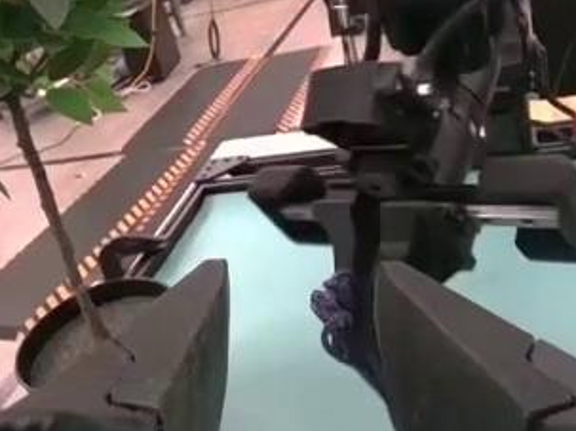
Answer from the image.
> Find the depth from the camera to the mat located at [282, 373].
That's 20.0 in.
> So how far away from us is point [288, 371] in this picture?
Maybe 20.0 in.
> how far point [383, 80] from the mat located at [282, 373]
My estimate is 11.3 in.
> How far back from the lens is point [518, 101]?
Maybe 24.5 in.
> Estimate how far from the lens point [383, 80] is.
It's about 12.0 in away.
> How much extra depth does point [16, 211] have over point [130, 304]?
Point [16, 211] is 111.2 in farther back.
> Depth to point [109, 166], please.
About 128.3 in.
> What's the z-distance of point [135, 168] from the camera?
124.5 in from the camera.
